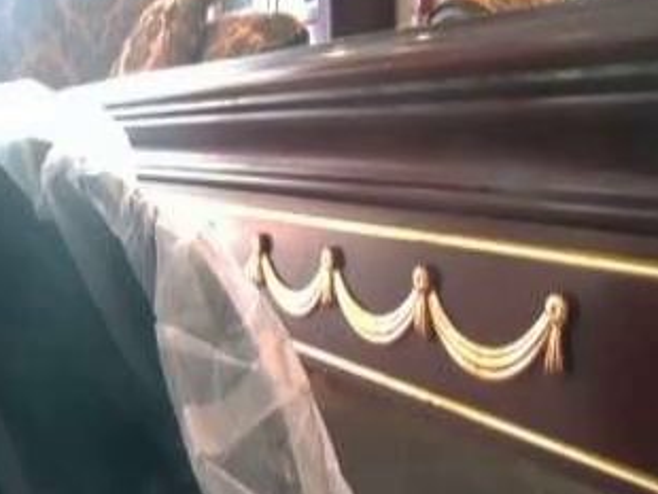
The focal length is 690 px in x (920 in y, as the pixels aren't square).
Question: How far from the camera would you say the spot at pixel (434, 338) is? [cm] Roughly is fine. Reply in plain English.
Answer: Relative to the camera, the spot at pixel (434, 338) sits at a depth of 53cm.

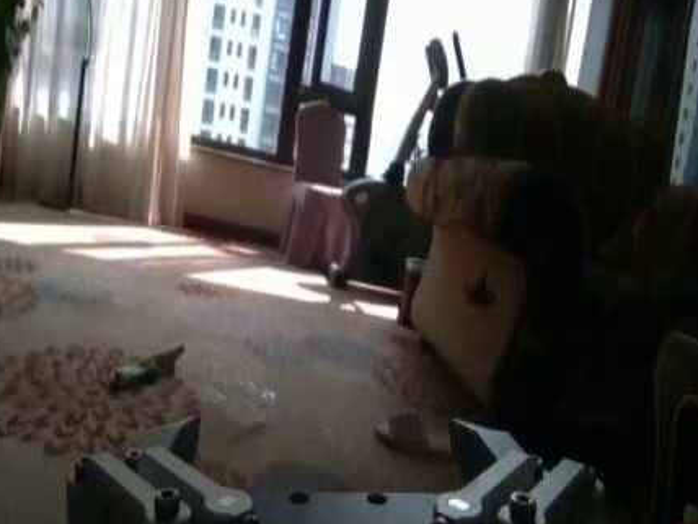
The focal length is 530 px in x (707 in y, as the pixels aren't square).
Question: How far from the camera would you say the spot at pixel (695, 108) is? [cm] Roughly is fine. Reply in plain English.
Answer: Relative to the camera, the spot at pixel (695, 108) sits at a depth of 377cm.

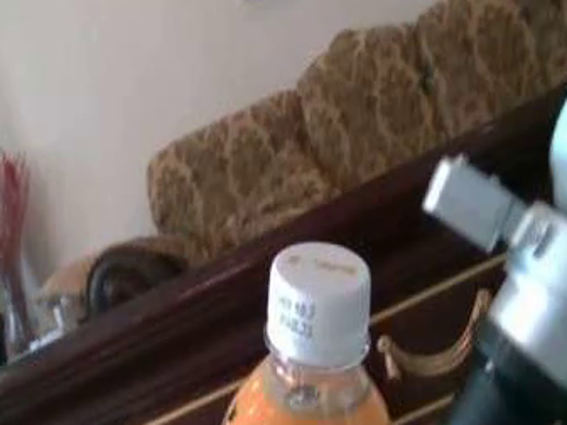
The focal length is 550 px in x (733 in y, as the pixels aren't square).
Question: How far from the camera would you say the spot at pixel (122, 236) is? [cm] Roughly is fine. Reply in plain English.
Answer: Relative to the camera, the spot at pixel (122, 236) sits at a depth of 268cm.

